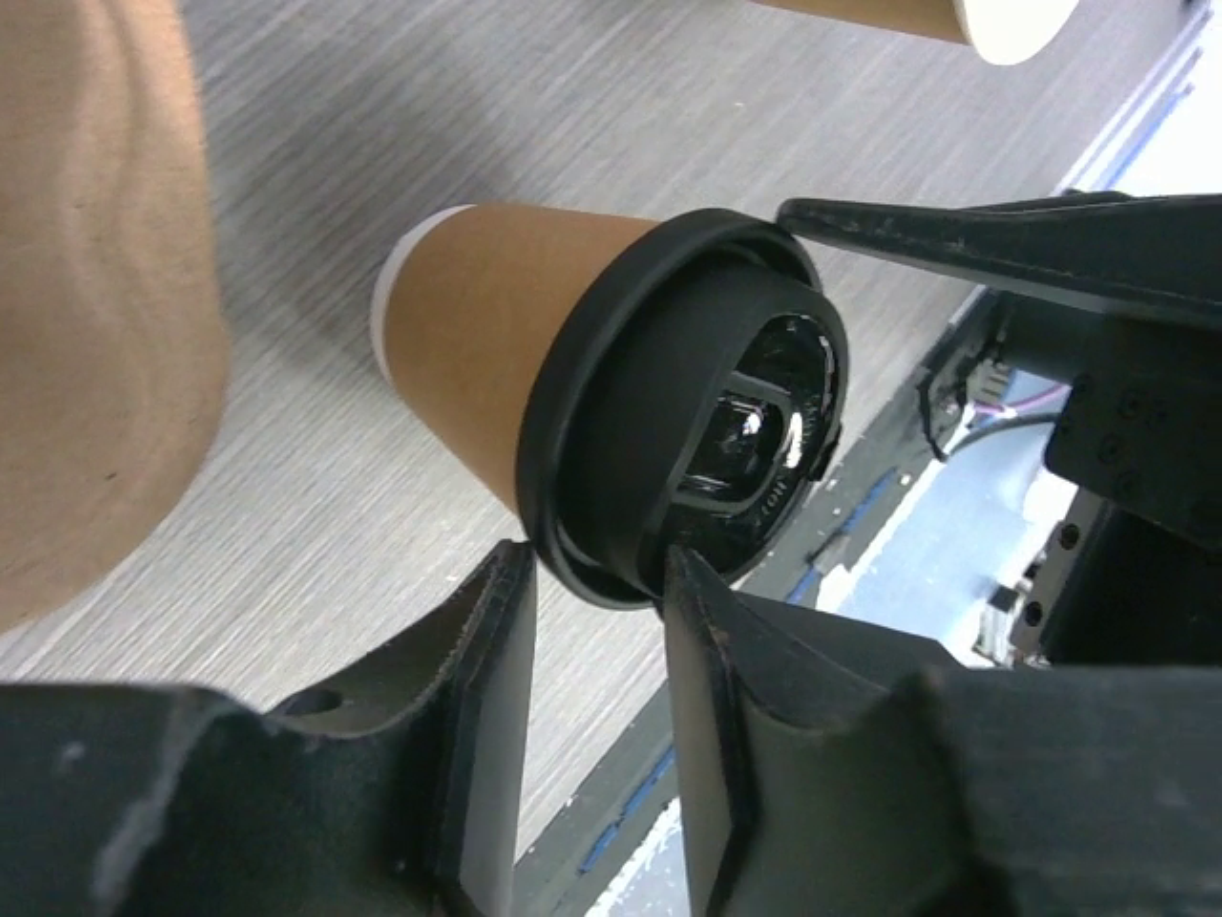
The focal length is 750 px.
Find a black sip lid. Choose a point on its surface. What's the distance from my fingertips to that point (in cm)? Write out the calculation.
Where the fingertips would meet: pixel (595, 554), depth ≈ 14.9 cm
Black sip lid: pixel (680, 425), depth ≈ 12.5 cm
Forward = object depth - fingertip depth = 12.5 - 14.9 = -2.4 cm
Right of the fingertips ≈ 1.5 cm
Down from the fingertips ≈ -2.4 cm
Distance = sqrt(forward^2 + right^2 + down^2) = sqrt((-2.4)^2 + 1.5^2 + (-2.4)^2) = 3.7 cm
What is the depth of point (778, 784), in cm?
5.0
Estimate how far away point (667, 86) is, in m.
0.235
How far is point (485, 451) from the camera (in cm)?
14.7
